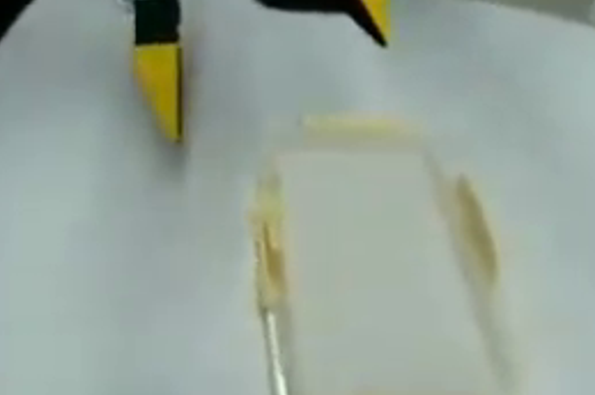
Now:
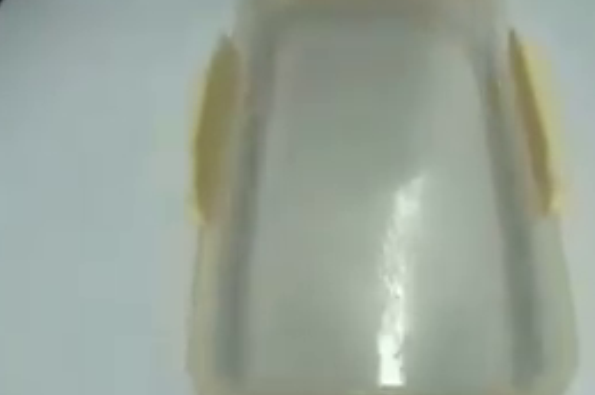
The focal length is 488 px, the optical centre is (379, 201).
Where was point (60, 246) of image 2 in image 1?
[76, 326]
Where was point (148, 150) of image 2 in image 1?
[149, 244]
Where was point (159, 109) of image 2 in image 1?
[153, 209]
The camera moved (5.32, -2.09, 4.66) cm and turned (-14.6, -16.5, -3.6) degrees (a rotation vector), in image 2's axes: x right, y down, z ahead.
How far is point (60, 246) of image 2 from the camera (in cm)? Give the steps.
Same point in image 1: (76, 326)
Lens distortion: too large to triangulate
Estimated depth ≈ 16.6 cm
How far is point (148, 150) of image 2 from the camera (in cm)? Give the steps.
Same point in image 1: (149, 244)
Lens distortion: too large to triangulate
Estimated depth ≈ 18.7 cm
